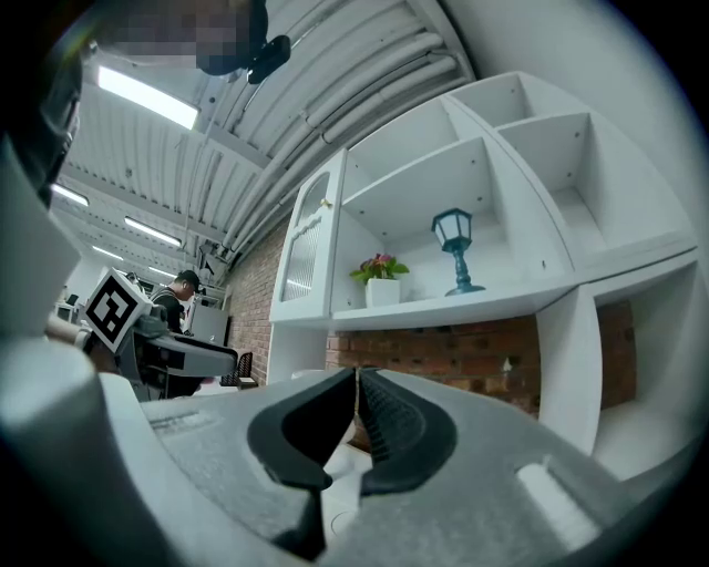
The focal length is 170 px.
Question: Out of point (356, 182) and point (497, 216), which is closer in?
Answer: That would be point (497, 216).

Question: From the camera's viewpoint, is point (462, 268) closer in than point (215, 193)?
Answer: Yes

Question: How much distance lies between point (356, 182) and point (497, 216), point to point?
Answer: About 47.9 centimetres, straight-line.

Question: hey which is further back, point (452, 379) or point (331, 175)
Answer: Farther: point (331, 175)

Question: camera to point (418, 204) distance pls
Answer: It's about 43.4 centimetres away.

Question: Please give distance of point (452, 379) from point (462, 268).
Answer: 35.6 centimetres or so.

